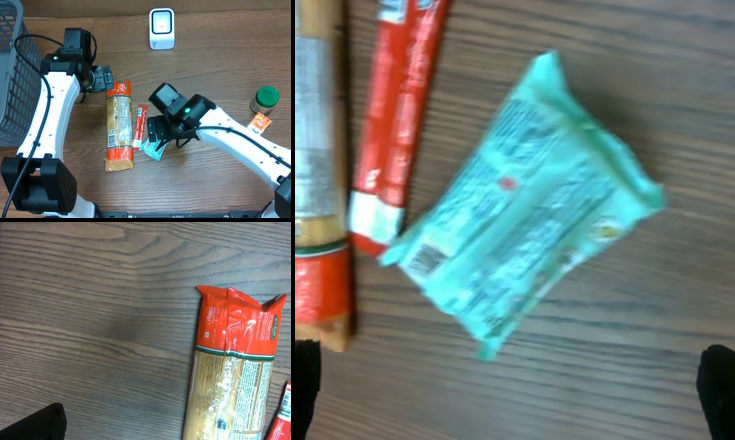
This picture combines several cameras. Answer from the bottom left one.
From fingertips to the pasta bag located at column 235, row 384, what's the distance? Spell it out.

Thirteen centimetres

